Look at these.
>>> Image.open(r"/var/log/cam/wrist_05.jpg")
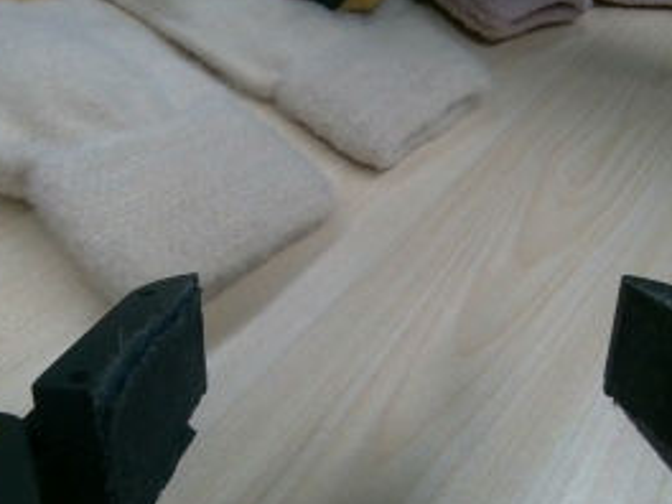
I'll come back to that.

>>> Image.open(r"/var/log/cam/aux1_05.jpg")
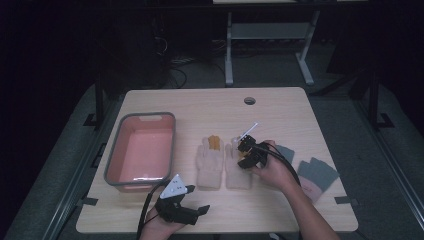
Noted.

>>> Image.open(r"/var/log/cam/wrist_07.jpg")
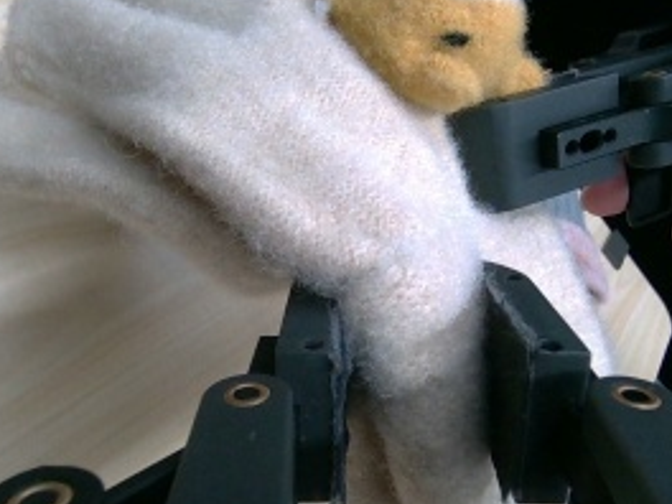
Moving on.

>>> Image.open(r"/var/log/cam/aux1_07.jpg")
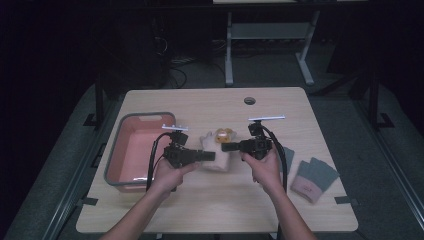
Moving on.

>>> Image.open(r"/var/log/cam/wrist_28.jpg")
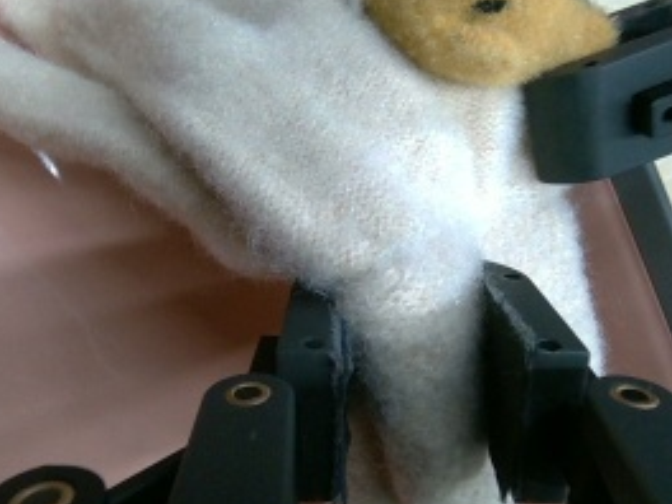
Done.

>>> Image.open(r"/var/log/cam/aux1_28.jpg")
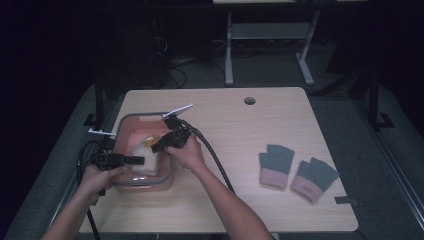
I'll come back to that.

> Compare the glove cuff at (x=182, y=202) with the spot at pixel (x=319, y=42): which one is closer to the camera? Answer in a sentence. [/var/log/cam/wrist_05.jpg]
Between the glove cuff at (x=182, y=202) and the spot at pixel (x=319, y=42), the one more in the foreground is the glove cuff at (x=182, y=202).
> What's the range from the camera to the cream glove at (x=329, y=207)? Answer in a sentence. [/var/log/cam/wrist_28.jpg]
The camera is separated from the cream glove at (x=329, y=207) by 9 cm.
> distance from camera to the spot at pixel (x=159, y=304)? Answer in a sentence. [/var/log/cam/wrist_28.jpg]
The range from the camera to the spot at pixel (x=159, y=304) is 16 cm.
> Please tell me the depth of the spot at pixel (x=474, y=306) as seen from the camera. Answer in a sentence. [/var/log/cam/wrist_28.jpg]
From where the picture was taken, the spot at pixel (x=474, y=306) is about 9 cm away.
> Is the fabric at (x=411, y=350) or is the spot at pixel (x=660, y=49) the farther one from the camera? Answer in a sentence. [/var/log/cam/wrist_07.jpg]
Comparing the fabric at (x=411, y=350) with the spot at pixel (x=660, y=49), the object at greater depth is the spot at pixel (x=660, y=49).
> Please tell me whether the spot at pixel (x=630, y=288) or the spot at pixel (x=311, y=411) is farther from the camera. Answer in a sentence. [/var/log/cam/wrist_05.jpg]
Out of the spot at pixel (x=630, y=288) and the spot at pixel (x=311, y=411), the one further from the camera is the spot at pixel (x=311, y=411).
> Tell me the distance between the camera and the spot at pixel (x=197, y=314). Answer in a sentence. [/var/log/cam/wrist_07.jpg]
From where the picture was taken, the spot at pixel (x=197, y=314) is about 22 cm away.
